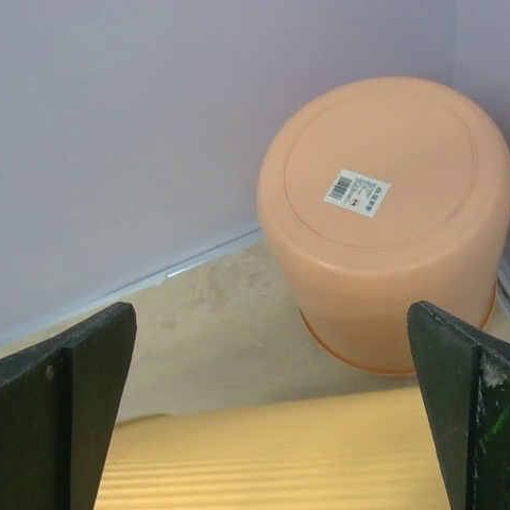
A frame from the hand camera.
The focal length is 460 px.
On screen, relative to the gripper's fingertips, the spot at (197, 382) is lower.
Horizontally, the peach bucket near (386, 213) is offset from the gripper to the right.
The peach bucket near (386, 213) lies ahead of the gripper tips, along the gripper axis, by 15.9 centimeters.
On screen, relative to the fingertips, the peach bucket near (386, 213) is higher.
